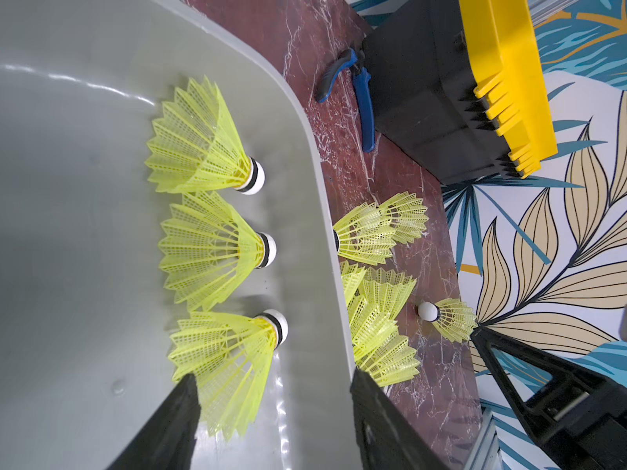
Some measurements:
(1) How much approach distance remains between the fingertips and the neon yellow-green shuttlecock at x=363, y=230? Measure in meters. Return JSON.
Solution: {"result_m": 0.169}
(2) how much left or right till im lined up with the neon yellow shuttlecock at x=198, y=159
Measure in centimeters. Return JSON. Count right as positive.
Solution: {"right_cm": -4.4}
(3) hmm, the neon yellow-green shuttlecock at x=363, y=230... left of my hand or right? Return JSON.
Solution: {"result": "right"}
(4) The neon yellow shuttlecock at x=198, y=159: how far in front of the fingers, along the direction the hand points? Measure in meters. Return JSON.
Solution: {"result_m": 0.092}
